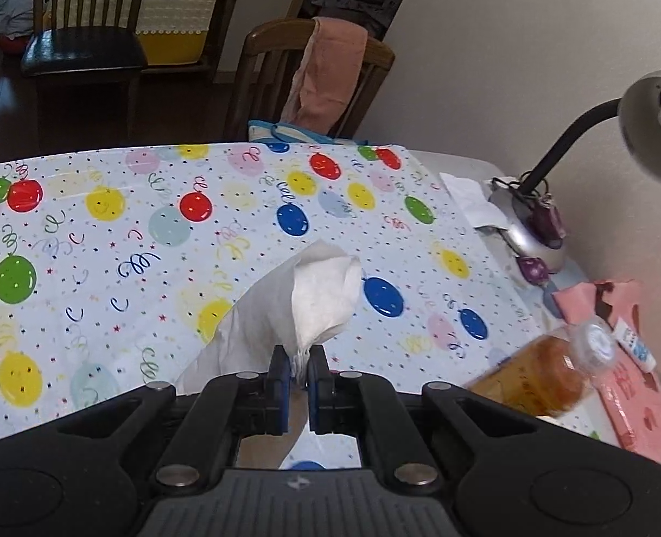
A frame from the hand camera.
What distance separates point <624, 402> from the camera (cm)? Approximately 47.1 centimeters.
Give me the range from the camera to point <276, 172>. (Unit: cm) It's roughly 48.6 centimeters from the lens.
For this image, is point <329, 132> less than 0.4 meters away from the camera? No
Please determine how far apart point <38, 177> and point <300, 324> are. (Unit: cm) ~37.8 centimeters
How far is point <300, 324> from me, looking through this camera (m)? Somewhere near 0.138 meters.
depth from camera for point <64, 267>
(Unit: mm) I'd estimate 305 millimeters.
